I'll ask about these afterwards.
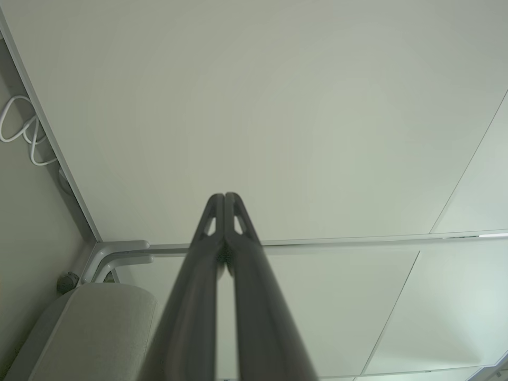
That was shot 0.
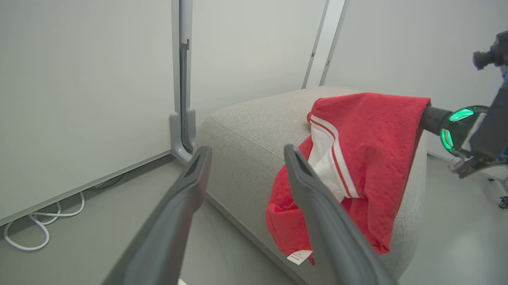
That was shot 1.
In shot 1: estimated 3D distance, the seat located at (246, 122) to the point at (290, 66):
88.6 cm
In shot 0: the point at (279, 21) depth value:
53.7 cm
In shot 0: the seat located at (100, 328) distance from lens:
56.6 cm
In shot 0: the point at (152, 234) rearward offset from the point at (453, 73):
23.6 cm
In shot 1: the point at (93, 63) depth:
48.3 cm
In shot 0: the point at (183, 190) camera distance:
77.2 cm
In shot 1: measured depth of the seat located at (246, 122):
49.8 cm
